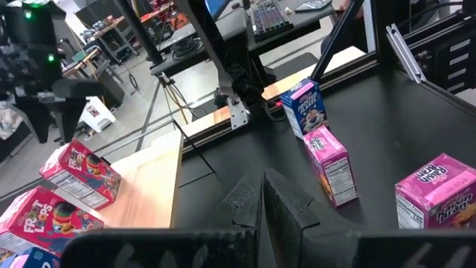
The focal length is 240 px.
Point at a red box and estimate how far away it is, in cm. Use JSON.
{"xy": [42, 220], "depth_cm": 32.7}
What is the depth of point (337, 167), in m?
0.352
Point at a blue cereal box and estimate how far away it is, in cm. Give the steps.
Pixel: (301, 100)
Endpoints: (287, 115), (322, 100)
Size in the image = sqrt((322 - 287)^2 + (115 - 100)^2) = 38 px
Actual size: about 8.1 cm
Depth = focal length * actual size / size in the image = 240 * 8.1 / 38 = 51.2 cm
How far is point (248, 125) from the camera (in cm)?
68.6
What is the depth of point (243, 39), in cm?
97.2
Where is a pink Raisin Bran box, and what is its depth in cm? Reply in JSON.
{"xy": [435, 193], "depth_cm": 24.8}
